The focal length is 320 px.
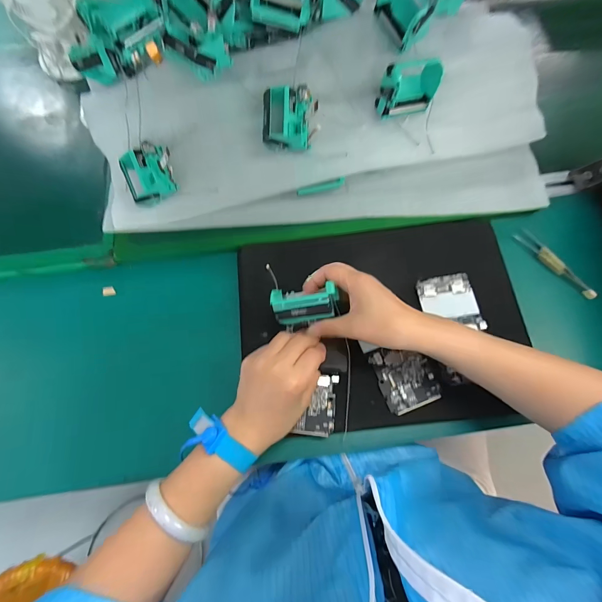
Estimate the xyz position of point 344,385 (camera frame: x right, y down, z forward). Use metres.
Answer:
(0.050, 0.097, 0.367)

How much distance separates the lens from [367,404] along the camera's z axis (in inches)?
14.49

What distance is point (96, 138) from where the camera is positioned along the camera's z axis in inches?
17.26

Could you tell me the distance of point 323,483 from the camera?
391 mm

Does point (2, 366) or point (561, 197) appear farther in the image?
point (2, 366)

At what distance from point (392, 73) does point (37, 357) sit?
936mm

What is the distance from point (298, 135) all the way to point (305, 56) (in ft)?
0.39

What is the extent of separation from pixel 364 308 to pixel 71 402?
968mm

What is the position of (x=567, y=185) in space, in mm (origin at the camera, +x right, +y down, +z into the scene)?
(401, -174, 483)

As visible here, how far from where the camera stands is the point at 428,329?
31.4 centimetres

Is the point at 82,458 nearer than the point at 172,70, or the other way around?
the point at 172,70

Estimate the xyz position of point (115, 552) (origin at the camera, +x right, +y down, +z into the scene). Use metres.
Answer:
(-0.149, 0.203, 0.259)

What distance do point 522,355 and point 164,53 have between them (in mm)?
528

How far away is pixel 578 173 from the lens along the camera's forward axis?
0.47 m

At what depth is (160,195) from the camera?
429mm

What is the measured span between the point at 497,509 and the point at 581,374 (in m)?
0.14

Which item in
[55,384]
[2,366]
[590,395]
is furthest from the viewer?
[55,384]

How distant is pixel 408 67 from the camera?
1.315ft

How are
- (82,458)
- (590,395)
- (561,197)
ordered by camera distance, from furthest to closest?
1. (82,458)
2. (561,197)
3. (590,395)

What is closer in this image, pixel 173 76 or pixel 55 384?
pixel 173 76

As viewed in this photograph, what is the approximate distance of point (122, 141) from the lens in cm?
45.3

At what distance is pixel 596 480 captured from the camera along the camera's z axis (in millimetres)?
238

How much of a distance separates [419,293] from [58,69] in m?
0.68
